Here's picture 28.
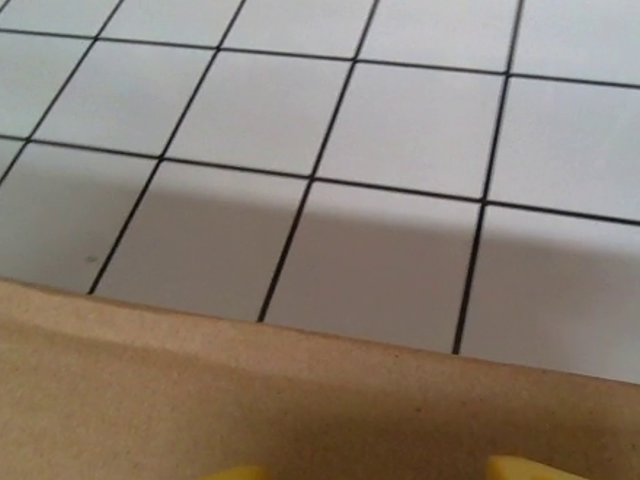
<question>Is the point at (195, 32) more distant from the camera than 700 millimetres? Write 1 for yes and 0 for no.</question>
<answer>0</answer>
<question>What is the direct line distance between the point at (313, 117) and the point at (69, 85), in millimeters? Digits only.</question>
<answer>183</answer>
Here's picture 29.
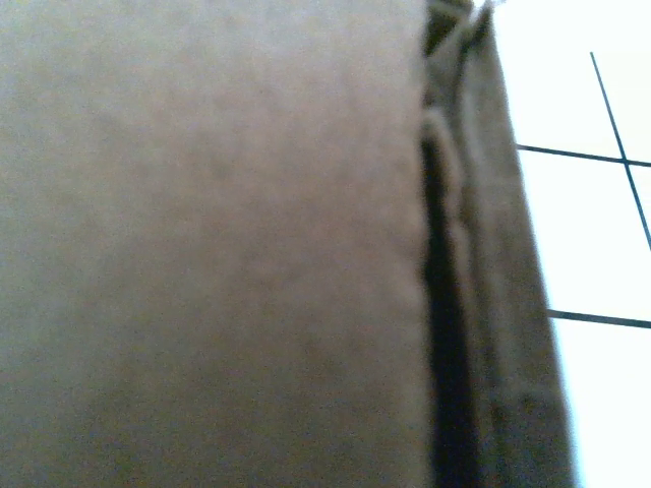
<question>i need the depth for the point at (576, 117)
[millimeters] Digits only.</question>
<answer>248</answer>
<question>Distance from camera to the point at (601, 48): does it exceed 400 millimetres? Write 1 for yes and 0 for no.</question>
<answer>0</answer>
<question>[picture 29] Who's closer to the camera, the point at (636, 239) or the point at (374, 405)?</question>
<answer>point at (374, 405)</answer>
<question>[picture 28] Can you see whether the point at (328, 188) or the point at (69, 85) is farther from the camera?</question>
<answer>point at (69, 85)</answer>
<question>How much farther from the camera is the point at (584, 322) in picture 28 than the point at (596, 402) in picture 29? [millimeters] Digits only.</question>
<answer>93</answer>
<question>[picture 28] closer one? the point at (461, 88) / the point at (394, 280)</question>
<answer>point at (394, 280)</answer>
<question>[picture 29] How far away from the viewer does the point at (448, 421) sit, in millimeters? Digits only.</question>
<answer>69</answer>
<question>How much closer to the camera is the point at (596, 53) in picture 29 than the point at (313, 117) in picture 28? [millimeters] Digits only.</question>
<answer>90</answer>
